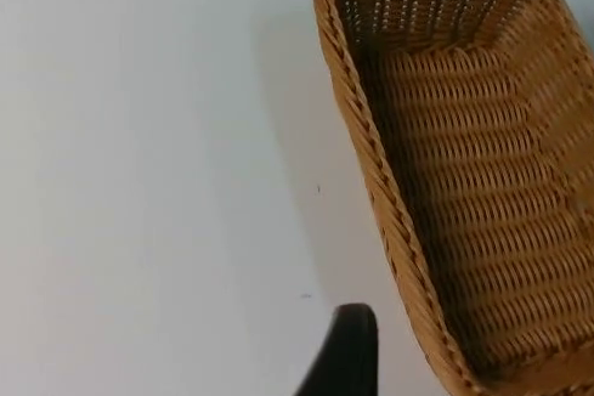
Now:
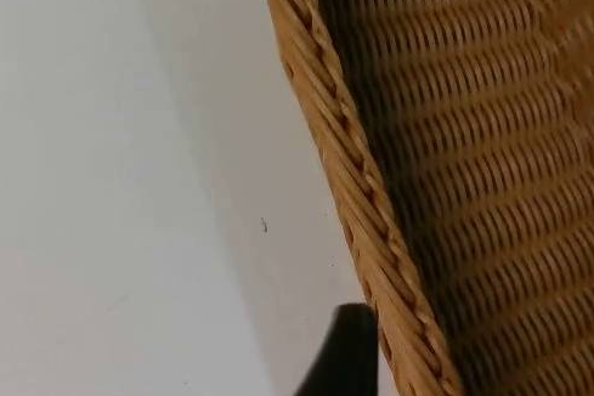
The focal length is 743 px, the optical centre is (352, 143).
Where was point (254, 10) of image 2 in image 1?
[319, 71]
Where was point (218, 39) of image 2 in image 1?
[295, 84]
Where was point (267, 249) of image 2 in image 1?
[315, 199]
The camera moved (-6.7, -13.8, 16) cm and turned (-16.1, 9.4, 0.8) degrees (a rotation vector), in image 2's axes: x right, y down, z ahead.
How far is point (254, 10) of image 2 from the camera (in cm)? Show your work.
Same point in image 1: (319, 71)
Lens distortion: small
With the camera's turn undone = (319, 71) rotated by (16.1, -9.4, -0.8) degrees = (184, -155)
Disparity in y = -155 - 10 = -165 px
Pixels from centre = -155 - 143 = -298 px
Depth = (focal length * move down - pixels from centre * move ahead) / disparity = (743 * (-13.8) - (-298) * 16) / (-165) = (-10253.4 - (-4768)) / (-165) = -5485.4 / (-165) = 33.2 cm
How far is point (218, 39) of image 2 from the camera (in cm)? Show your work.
Same point in image 1: (295, 84)
Lens distortion: small
With the camera's turn undone = (295, 84) rotated by (16.1, -9.4, -0.8) degrees = (158, -140)
Disparity in y = -140 - 39 = -179 px
Pixels from centre = -140 - 143 = -283 px
Depth = (focal length * move down - pixels from centre * move ahead) / disparity = (743 * (-13.8) - (-283) * 16) / (-179) = (-10253.4 - (-4528)) / (-179) = -5725.4 / (-179) = 32.0 cm
